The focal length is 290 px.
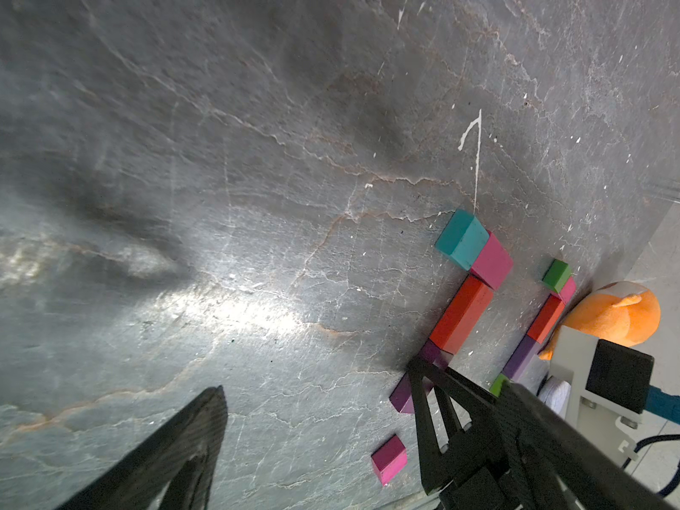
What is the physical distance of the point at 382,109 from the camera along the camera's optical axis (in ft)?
0.420

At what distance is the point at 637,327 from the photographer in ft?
1.341

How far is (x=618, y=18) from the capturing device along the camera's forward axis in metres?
0.194

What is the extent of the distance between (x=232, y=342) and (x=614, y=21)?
1.092 ft

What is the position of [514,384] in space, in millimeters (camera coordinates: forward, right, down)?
(87, 55, 38)

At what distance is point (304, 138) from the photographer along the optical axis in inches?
4.58

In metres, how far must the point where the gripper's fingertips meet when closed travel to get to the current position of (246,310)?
0.068

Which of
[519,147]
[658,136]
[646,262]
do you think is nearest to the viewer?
[519,147]

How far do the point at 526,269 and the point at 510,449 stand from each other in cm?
24.9

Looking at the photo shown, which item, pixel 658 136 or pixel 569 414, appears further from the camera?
pixel 658 136

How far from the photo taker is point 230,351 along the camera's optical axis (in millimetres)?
141

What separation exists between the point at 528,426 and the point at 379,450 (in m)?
0.224

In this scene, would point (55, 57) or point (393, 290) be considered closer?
point (55, 57)

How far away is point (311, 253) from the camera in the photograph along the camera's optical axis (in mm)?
141

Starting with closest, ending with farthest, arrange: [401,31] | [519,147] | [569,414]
[401,31]
[519,147]
[569,414]

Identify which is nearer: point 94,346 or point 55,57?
point 55,57

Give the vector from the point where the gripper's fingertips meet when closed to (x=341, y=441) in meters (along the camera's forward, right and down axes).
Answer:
(0.129, -0.006, 0.088)

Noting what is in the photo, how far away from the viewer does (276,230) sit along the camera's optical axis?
127mm

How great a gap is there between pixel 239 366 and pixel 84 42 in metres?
0.125

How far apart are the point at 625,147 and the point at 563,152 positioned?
0.158 metres

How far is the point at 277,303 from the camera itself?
0.143 m

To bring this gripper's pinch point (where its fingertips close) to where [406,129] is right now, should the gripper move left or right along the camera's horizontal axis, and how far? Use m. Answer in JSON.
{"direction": "right", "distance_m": 0.026}

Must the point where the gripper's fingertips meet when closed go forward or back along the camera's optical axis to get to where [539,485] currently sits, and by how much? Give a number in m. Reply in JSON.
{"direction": "back", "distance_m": 0.020}

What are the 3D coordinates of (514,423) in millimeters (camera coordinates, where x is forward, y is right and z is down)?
(86, 54, 49)

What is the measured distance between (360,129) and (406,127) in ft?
0.090

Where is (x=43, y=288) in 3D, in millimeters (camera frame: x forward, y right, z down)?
(97, -91, 9)

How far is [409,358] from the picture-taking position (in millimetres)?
231
